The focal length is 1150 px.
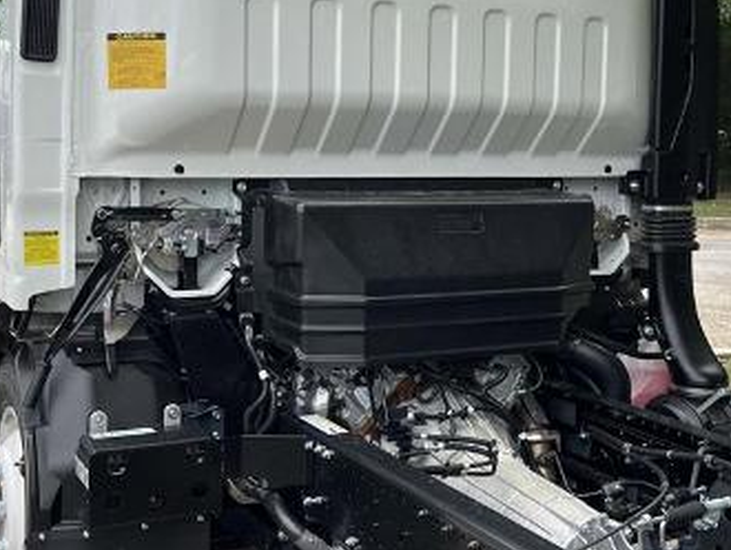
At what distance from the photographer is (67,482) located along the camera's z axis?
2.92 metres

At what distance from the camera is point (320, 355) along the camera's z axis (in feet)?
9.39

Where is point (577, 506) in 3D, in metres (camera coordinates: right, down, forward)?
(0.53, 0.57, 2.93)

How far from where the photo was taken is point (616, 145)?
364cm

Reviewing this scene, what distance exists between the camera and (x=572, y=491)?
356cm

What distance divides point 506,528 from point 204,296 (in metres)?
1.24

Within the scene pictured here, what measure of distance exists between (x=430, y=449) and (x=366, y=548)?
24.2 inches

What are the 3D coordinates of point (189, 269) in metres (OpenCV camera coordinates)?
(-0.48, -0.02, 3.14)

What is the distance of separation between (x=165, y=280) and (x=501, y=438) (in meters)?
1.08

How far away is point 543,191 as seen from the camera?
3.47m

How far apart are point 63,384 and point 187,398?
0.33 m

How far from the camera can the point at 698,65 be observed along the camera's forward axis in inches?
143

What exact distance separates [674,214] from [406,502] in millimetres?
1664

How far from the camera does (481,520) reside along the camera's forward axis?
2217 mm

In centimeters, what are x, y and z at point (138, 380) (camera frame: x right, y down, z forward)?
(-61, 28, 307)

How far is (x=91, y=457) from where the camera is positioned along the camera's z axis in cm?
274

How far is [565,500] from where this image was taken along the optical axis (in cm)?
299

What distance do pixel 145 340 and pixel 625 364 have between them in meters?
1.51
